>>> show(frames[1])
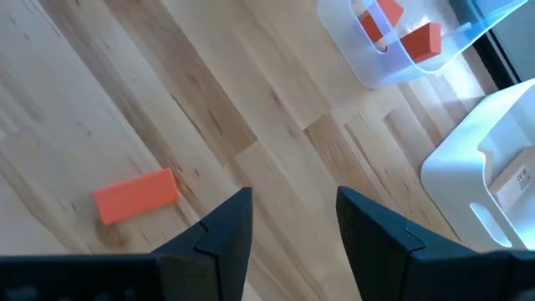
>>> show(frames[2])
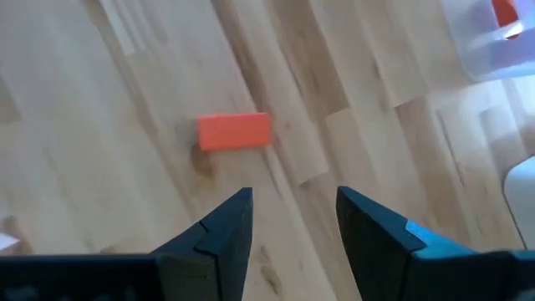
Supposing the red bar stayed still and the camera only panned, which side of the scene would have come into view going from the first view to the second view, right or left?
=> Left.
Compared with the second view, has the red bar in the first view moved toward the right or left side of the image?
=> Left.
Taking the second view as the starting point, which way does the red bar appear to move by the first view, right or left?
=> Left.
